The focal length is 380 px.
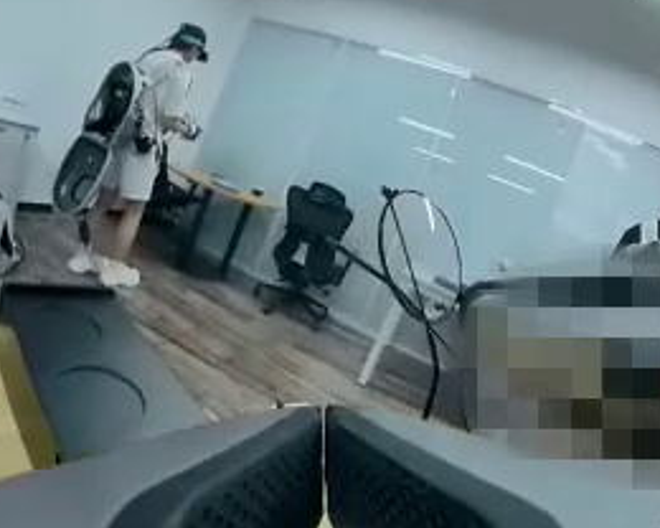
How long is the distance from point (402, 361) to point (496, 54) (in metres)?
2.870

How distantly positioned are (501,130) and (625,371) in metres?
3.501

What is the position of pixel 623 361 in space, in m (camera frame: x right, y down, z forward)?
(0.096, 0.034, 0.109)

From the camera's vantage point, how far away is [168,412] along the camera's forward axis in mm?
324

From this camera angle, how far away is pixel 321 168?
349.8cm

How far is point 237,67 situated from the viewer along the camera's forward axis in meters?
3.723

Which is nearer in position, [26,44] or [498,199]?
[26,44]

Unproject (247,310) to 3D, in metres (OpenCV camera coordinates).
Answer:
(-0.620, 0.360, 2.869)

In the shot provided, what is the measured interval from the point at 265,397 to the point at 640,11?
14.639ft

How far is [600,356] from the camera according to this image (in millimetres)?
112

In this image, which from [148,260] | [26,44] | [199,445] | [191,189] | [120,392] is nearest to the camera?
[199,445]

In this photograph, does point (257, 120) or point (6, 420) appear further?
point (257, 120)

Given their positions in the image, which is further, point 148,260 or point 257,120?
point 257,120

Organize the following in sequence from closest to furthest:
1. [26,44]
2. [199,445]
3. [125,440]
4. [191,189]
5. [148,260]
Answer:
[199,445] → [125,440] → [26,44] → [148,260] → [191,189]

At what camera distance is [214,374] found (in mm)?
1926

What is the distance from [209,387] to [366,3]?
3668 millimetres

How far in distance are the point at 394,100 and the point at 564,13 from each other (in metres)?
1.872

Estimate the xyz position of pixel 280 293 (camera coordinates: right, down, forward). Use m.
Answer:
(-0.432, 0.259, 3.351)

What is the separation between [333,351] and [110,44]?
305.0 centimetres

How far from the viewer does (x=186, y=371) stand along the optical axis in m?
1.840

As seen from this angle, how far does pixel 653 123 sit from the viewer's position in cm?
271.1

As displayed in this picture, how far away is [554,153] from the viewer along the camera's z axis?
297.7 centimetres

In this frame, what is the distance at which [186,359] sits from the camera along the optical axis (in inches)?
76.15
